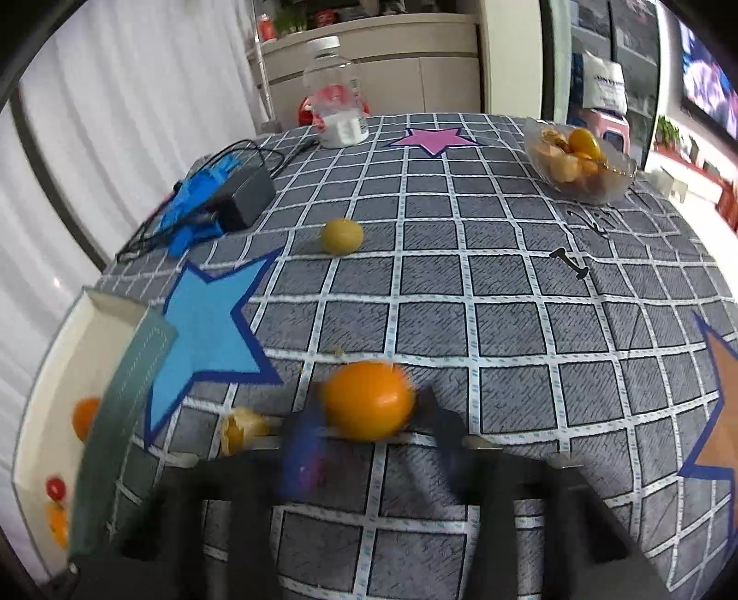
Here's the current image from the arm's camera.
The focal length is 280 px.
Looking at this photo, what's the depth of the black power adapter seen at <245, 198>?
It's 227 millimetres away.
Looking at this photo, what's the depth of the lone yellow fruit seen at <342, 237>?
It's 178 millimetres away.
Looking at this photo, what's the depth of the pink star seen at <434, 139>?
It's 304 millimetres away.
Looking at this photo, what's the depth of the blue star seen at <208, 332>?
It's 169 millimetres away.
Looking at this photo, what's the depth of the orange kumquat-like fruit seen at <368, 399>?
It's 103 millimetres away.
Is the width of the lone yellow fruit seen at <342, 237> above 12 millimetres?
Yes.
